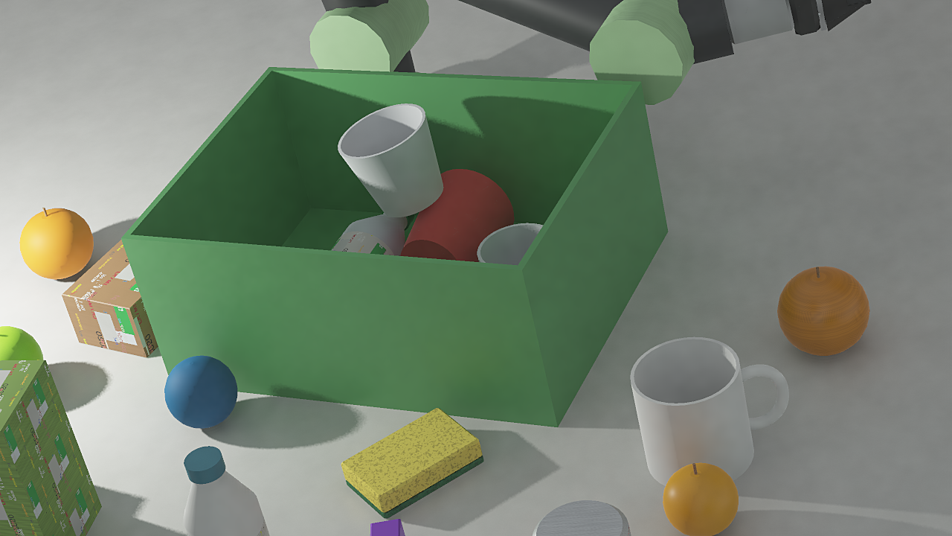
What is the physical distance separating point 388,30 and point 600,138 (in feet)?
1.296

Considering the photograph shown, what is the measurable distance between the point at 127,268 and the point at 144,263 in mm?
162

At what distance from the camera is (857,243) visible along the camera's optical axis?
211.5 cm

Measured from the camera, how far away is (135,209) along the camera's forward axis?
7.965ft

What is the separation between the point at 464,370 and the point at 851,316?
33.9 centimetres

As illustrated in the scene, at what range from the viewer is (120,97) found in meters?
2.645

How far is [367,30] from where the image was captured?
2332 mm

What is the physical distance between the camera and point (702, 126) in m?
2.337

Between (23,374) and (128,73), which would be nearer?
(23,374)

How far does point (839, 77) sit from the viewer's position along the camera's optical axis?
7.757 feet

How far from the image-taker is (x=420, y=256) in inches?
83.99

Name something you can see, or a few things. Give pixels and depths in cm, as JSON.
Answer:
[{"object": "sponge", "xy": [412, 462], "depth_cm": 193.6}, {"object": "cup", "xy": [460, 218], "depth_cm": 213.9}]

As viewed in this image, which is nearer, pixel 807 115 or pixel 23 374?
pixel 23 374

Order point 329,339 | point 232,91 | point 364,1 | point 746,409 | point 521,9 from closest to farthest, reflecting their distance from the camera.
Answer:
point 746,409 < point 329,339 < point 521,9 < point 364,1 < point 232,91

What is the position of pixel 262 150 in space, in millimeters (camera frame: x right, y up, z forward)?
(-213, 117, 2256)

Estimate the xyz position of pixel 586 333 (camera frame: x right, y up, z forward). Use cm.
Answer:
(9.9, -5.8, 202.2)

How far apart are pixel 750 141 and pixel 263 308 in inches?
22.15

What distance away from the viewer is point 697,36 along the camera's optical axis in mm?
2115
